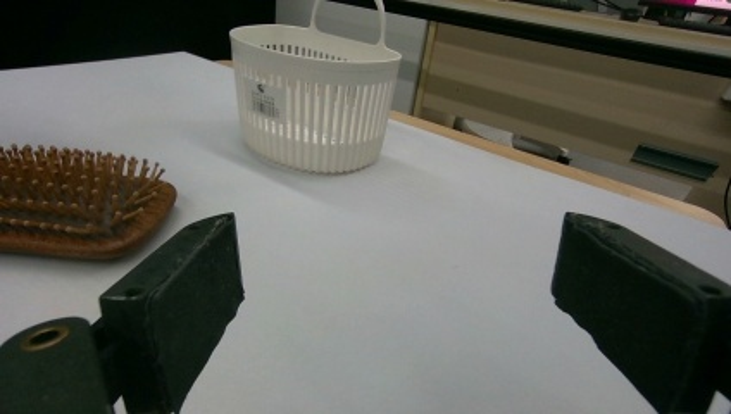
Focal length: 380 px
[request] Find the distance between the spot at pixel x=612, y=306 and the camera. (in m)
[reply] 0.079
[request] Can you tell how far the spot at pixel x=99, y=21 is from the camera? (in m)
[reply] 1.264
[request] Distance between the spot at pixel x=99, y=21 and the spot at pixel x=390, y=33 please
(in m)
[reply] 1.029
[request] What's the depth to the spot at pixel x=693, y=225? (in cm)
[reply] 34.3
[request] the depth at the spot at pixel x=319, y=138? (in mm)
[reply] 316
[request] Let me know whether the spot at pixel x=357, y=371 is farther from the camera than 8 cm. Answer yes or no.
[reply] yes
